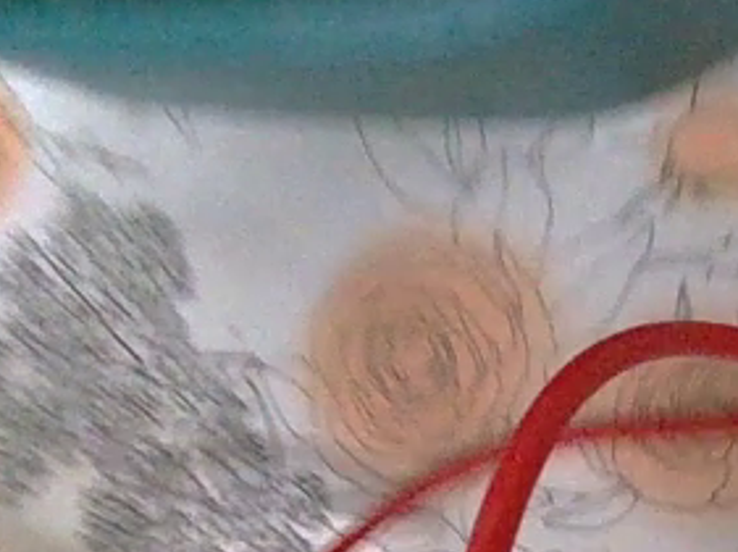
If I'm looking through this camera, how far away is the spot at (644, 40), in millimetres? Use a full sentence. The z-distance from the camera to the spot at (644, 40) is 112 mm.
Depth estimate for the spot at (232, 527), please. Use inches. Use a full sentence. In camera coordinates, the spot at (232, 527) has a depth of 6.6 in.
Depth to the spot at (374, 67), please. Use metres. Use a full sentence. From the viewpoint of this photo, the spot at (374, 67) is 0.099 m away.
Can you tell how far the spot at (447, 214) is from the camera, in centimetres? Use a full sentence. The z-distance from the camera to the spot at (447, 214) is 16.0 cm.
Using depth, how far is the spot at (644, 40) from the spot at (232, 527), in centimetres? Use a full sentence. The actual distance between the spot at (644, 40) and the spot at (232, 527) is close to 10.1 cm.
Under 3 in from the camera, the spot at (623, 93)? No.
